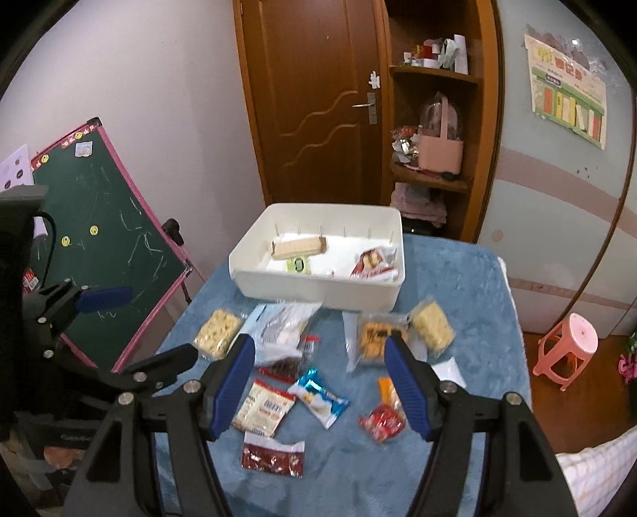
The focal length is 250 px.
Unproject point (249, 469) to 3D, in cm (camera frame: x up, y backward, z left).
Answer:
(-25.4, -23.2, 9.1)

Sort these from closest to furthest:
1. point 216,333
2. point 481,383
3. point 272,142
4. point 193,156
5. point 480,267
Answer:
point 481,383
point 216,333
point 480,267
point 193,156
point 272,142

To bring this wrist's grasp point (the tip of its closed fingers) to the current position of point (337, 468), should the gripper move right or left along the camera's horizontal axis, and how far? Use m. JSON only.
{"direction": "right", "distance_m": 0.023}

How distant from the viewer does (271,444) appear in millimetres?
250

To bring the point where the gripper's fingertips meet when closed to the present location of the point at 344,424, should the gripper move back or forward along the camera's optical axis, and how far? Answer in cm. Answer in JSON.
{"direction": "forward", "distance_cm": 15.0}

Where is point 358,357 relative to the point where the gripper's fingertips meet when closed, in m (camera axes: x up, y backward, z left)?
(-0.081, -0.197, -0.054)

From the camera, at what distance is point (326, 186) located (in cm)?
154.8

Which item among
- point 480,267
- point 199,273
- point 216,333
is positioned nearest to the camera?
point 216,333

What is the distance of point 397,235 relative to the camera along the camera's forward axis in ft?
1.58

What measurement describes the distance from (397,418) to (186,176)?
4.137 feet

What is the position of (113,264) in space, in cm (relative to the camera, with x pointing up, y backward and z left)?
(3.0, -53.8, 61.6)

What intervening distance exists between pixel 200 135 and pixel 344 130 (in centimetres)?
81.4

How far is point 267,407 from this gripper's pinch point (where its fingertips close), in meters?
0.23

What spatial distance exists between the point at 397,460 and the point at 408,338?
0.18 m

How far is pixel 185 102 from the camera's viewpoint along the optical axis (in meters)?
0.84

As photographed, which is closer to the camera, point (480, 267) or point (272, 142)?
point (480, 267)

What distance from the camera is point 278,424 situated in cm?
27.7

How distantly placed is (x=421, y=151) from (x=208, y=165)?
1057 mm

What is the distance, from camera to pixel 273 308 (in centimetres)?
40.2

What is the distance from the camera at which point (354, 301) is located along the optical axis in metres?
0.40

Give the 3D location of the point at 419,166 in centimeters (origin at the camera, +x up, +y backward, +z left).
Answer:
(42.8, -84.5, -40.2)

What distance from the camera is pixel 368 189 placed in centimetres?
146.9

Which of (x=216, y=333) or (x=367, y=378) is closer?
(x=367, y=378)

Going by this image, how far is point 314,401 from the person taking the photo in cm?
29.0

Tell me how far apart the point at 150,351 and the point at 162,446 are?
2.980ft

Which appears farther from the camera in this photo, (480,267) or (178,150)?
(178,150)

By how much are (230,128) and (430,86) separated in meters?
1.16
